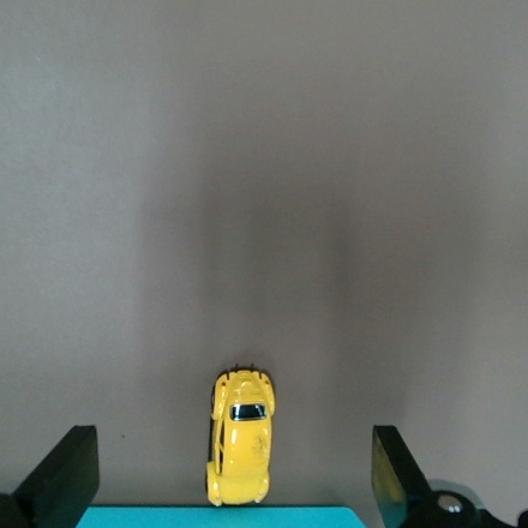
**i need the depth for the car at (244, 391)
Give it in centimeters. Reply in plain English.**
Relative to the camera, the car at (244, 391) sits at a depth of 33.2 cm.

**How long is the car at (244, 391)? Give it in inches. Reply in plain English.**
Measured along its longest side, the car at (244, 391) is about 4.1 in.

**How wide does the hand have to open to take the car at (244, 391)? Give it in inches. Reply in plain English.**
To grasp the car at (244, 391), the gripper must open about 1.8 in.

